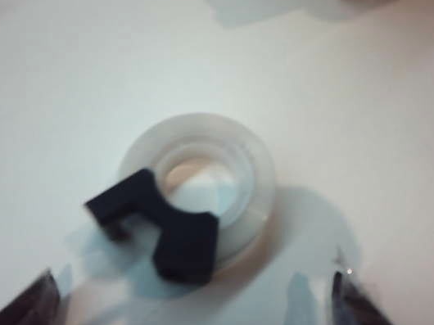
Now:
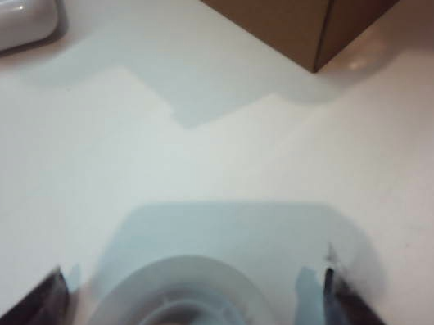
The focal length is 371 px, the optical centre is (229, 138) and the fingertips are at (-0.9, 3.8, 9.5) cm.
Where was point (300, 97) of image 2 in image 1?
[324, 17]
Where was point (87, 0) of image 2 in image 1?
out of view
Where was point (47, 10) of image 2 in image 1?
out of view
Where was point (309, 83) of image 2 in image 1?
[332, 5]
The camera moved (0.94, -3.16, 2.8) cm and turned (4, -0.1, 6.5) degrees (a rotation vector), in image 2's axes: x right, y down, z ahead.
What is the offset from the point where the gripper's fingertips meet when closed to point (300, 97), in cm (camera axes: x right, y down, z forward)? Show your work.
Same point in image 1: (324, 17)
Lens distortion: small
With the camera's turn undone = (324, 17) rotated by (-4, 0.1, -6.5) degrees = (310, 35)
Parallax in y = 35 - 97 = -62 px
Pixels from centre = 35 - 138 = -103 px
Depth = (focal length * move down - pixels from centre * move ahead) / parallax = (371 * (-3.16) - (-103) * 2.8) / (-62) = (-1172.36 - (-288.4)) / (-62) = -883.96 / (-62) = 14.3 cm
Right of the camera = (x - centre x) * depth / focal length = (300 - 229) * 14.3 / 371 = 2.7 cm
Down from the camera = (y - centre y) * depth / focal length = (97 - 138) * 14.3 / 371 = -1.6 cm
From the fingertips = (right, down, depth) - fingertips = (2.7, -1.6, 14.3) - (-0.9, 3.8, 9.5) = (3.6, -5.4, 4.8) cm
If I closed now, would that point be between the fingertips? no
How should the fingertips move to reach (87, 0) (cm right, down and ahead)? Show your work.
Same point in image 1: out of view, so can't triangulate
Estimated depth ~ 17.1 cm
Right of the camera = (x - centre x) * depth / focal length = (87 - 229) * 17.1 / 371 = -6.5 cm
Down from the camera = (y - centre y) * depth / focal length = (0 - 138) * 17.1 / 371 = -6.4 cm
From the fingertips = (right, down, depth) - fingertips = (-6.5, -6.4, 17.1) - (-0.9, 3.8, 9.5) = (-5.6, -10.2, 7.6) cm
If I closed now, would that point be between the fingertips? no
